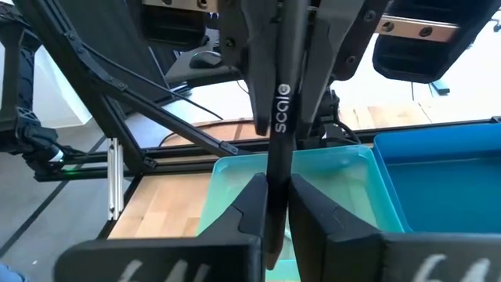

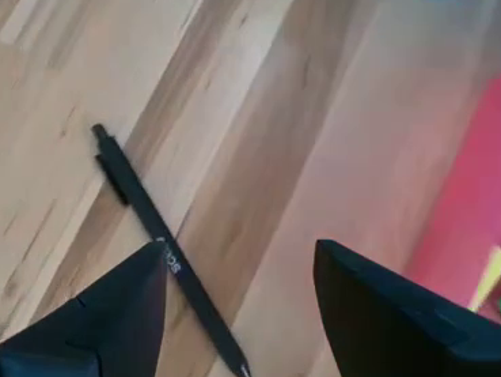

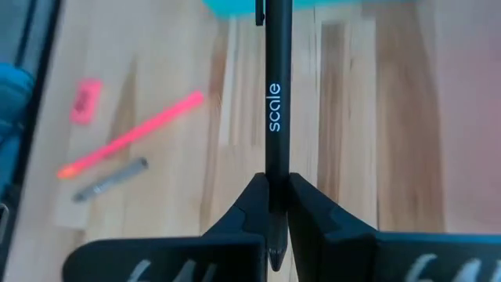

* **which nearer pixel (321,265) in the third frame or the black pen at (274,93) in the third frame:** pixel (321,265) in the third frame
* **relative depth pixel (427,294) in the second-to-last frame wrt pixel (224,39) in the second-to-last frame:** -15.9 cm
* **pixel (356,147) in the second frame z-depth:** 24.1 cm
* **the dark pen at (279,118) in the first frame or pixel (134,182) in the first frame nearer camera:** the dark pen at (279,118) in the first frame
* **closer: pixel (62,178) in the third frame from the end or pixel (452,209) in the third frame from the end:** pixel (452,209) in the third frame from the end
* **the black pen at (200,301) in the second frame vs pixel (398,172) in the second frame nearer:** the black pen at (200,301) in the second frame
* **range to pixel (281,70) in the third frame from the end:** 9.2 cm
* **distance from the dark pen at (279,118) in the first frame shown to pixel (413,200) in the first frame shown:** 38.1 cm
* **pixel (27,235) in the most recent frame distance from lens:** 26.5 cm
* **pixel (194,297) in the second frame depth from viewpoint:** 20.9 cm
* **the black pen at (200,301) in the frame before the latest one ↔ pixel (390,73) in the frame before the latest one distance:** 16.0 cm
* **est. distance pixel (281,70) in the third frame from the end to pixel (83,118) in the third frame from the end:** 325.3 cm
